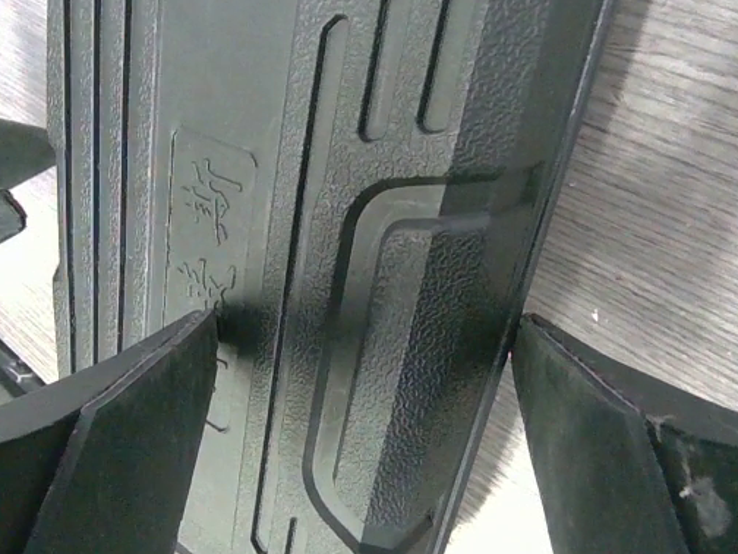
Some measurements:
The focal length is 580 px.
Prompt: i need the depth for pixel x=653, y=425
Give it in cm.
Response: 7.6 cm

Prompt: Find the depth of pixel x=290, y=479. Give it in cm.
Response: 14.8 cm

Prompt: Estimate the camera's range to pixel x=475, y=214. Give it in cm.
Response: 10.8 cm

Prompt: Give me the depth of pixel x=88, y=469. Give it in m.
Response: 0.082 m

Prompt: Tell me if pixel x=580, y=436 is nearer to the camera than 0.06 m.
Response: no

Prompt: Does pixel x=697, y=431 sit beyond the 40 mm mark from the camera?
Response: yes

